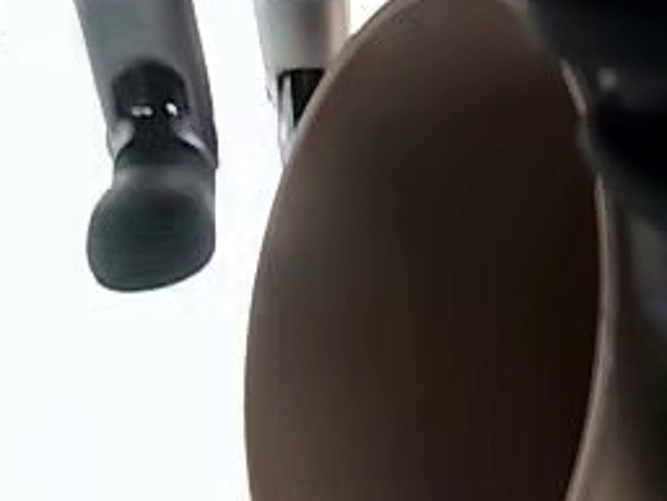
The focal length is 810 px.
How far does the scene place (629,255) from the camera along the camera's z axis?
66 millimetres

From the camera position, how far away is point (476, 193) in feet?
0.462

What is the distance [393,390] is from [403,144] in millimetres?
45

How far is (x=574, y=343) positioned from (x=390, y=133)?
0.055 meters

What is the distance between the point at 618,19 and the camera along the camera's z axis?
5.5cm

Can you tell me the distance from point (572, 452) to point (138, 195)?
0.295ft

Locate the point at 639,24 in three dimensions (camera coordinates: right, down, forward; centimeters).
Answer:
(2.1, -1.5, 5.4)

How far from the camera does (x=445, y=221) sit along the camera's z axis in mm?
145

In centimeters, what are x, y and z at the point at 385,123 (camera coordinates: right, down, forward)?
(0.9, -2.0, 13.1)

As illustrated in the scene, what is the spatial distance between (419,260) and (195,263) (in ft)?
0.128

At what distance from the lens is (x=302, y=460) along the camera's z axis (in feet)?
0.460

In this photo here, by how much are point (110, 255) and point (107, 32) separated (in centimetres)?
3.5

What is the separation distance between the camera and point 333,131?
0.442 ft

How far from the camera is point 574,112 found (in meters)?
0.117

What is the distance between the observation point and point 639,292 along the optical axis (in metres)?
0.065

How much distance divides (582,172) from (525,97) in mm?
20

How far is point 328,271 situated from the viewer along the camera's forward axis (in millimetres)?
146

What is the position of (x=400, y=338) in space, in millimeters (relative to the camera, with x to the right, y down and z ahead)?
(13, 16, 149)
